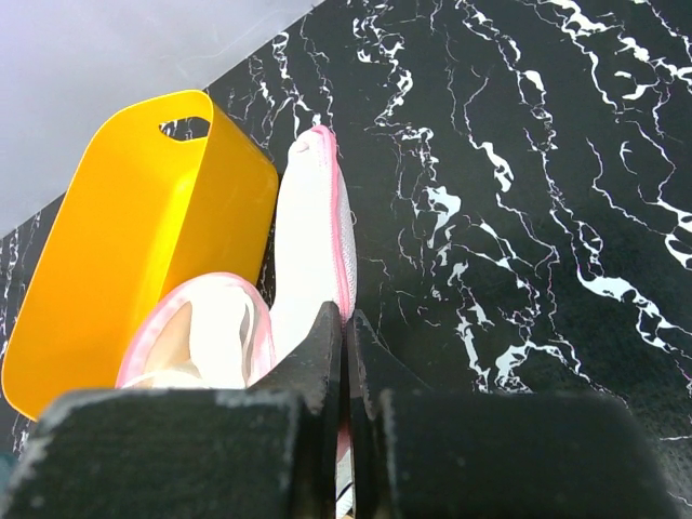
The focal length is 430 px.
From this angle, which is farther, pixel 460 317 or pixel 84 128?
pixel 84 128

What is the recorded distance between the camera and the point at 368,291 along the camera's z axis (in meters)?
0.370

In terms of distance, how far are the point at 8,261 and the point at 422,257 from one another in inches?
30.69

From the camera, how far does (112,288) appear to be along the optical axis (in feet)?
1.594

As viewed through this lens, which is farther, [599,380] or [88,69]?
[88,69]

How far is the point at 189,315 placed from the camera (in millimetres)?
277

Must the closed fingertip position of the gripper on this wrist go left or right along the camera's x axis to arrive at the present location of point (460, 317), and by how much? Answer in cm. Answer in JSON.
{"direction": "right", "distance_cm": 8.6}

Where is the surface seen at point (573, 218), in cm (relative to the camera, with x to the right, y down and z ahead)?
(16.2, -3.3, 30.6)

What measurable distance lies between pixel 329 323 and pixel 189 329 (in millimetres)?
182

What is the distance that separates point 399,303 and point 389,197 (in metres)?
0.102

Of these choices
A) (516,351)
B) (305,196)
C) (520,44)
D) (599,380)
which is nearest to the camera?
(305,196)

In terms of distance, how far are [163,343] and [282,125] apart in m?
0.314

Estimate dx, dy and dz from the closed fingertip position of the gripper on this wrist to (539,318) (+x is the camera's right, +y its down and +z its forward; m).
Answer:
(0.134, 0.019, 0.147)

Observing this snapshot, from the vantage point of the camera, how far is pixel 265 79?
54.7 cm

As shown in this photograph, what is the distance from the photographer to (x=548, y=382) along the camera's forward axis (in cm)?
28.0

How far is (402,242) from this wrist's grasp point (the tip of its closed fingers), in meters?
0.228

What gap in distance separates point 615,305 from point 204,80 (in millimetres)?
585

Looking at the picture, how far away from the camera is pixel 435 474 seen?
31 mm

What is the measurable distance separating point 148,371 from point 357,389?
0.764ft

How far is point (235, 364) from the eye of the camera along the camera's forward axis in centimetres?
24.0

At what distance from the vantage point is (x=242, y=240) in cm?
40.0

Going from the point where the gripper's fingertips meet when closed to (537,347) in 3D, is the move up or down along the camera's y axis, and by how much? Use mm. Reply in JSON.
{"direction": "down", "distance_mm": 38}

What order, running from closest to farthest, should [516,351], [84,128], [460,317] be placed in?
[516,351]
[460,317]
[84,128]

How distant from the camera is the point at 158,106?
435 mm

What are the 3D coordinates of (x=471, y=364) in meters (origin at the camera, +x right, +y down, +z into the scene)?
(0.089, 0.073, 0.308)

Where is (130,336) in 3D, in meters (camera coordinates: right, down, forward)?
(-0.260, 0.086, 0.497)

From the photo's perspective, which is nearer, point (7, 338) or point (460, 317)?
point (460, 317)
